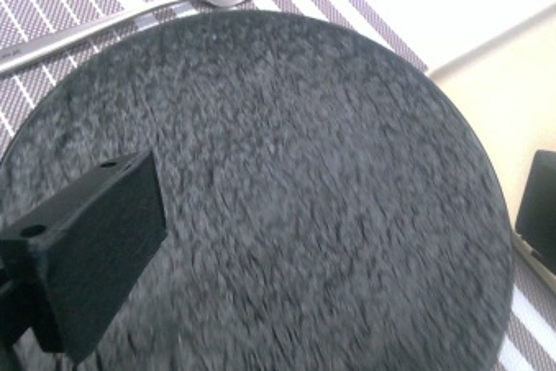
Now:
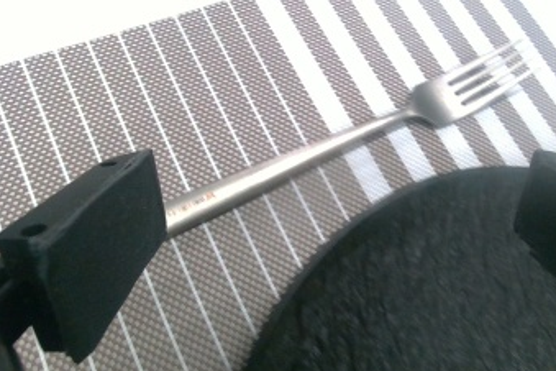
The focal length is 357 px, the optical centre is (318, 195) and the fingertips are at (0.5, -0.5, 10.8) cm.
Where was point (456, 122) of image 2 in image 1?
[237, 5]
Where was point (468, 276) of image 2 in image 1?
[225, 89]
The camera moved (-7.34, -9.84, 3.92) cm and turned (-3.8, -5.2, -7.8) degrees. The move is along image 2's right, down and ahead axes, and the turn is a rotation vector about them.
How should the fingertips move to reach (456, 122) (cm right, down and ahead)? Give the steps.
Match in image 1: (237, 5)
Lens distortion: small
Corrected for the turn = (237, 5) rotated by (3.8, 5.2, 7.8) degrees = (297, -31)
Shift in x = 297 - 456 = -159 px
Pixels from centre = 297 - 318 = -21 px
Depth = (focal length · move right - pixels from centre · move ahead) / shift = (357 · (-7.34) - (-21) · 3.92) / (-159) = (-2620.38 - (-82.32)) / (-159) = -2538.06 / (-159) = 16.0 cm
Right of the camera = (x - centre x) · depth / focal length = (456 - 318) · 16.0 / 357 = 6.2 cm
Down from the camera = (y - centre y) · depth / focal length = (122 - 195) · 16.0 / 357 = -3.3 cm
Offset = (right, down, depth) - fingertips = (6.2, -3.3, 16.0) - (0.5, -0.5, 10.8) = (5.7, -2.8, 5.2) cm
Would closing now pinch that exact spot? no
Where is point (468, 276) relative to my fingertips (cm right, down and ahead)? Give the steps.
Match in image 1: (225, 89)
Lens distortion: small
Corrected for the turn = (225, 89) rotated by (3.8, 5.2, 7.8) degrees = (274, 55)
Shift in y = 55 - 276 = -221 px
Pixels from centre = 55 - 195 = -140 px
Depth = (focal length · move down - pixels from centre · move ahead) / shift = (357 · (-9.84) - (-140) · 3.92) / (-221) = (-3512.88 - (-548.8)) / (-221) = -2964.08 / (-221) = 13.4 cm
Right of the camera = (x - centre x) · depth / focal length = (468 - 318) · 13.4 / 357 = 5.6 cm
Down from the camera = (y - centre y) · depth / focal length = (276 - 195) · 13.4 / 357 = 3.0 cm
Offset = (right, down, depth) - fingertips = (5.6, 3.0, 13.4) - (0.5, -0.5, 10.8) = (5.1, 3.5, 2.6) cm
Would closing now pinch that exact spot? no
